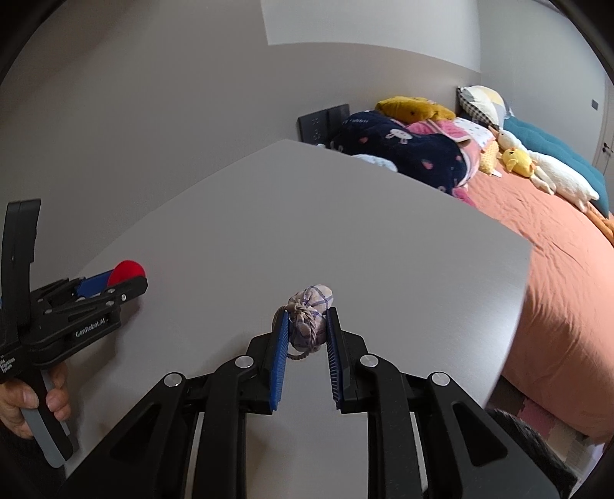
depth to point (449, 172) (centimetres): 36.7
camera depth of point (149, 365) (centimetres): 16.6
viewer distance to point (440, 149) (centimetres): 38.1
